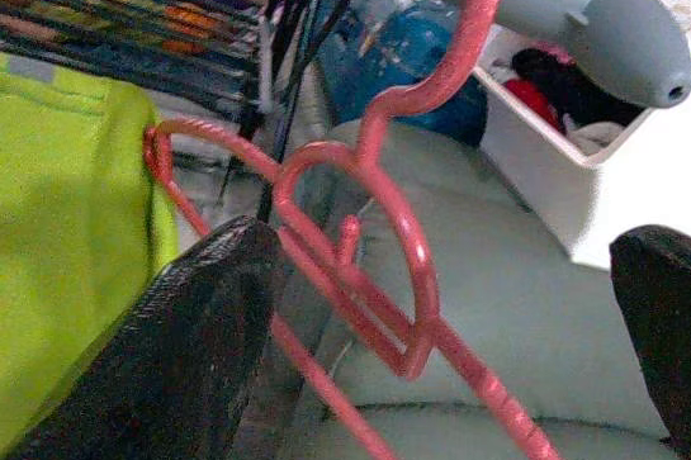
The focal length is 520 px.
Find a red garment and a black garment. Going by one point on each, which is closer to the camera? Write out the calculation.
Red garment: at (520, 88), depth ≈ 64.9 cm
Black garment: at (133, 447), depth ≈ 5.7 cm
Compare the depths: 5.7 < 64.9
Closer to the camera: black garment
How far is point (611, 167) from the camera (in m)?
0.480
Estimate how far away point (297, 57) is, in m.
0.623
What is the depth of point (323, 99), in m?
0.856
